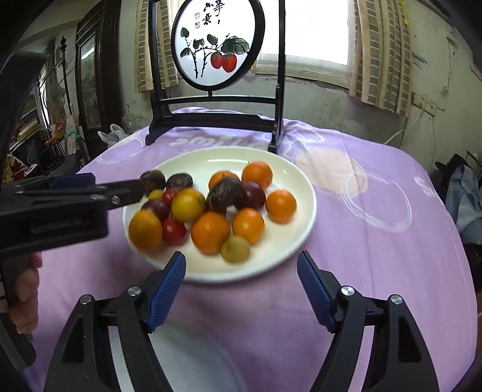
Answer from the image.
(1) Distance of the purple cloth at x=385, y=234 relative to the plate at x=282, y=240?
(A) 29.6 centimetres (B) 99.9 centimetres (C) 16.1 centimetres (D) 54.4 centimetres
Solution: C
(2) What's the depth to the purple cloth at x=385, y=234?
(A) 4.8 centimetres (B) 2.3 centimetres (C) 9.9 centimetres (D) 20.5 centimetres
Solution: D
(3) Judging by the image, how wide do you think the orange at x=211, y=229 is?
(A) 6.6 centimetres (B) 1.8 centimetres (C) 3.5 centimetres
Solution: C
